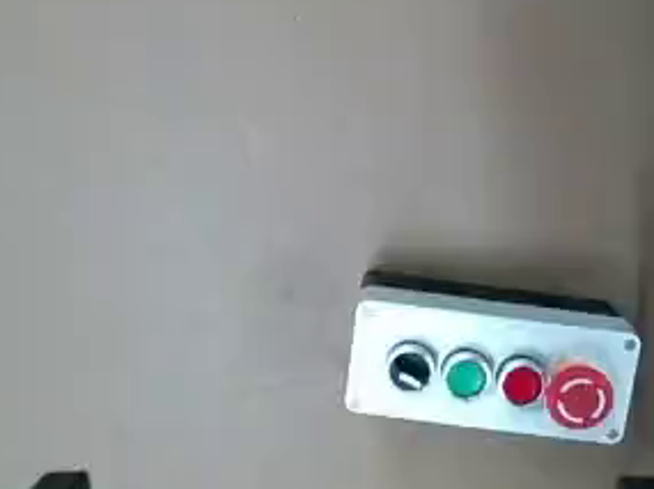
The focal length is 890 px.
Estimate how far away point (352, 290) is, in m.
0.591
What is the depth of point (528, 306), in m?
0.552
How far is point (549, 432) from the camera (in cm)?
53.2
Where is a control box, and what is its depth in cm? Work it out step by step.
Pixel: (446, 354)
Opposite edges: (354, 340), (634, 377)
Apparent size = √((634 - 354)² + (377 - 340)²) = 282 px
Real size ≈ 16.8 cm
Depth = focal length × real size / apparent size = 890 × 16.8 / 282 = 53.0 cm
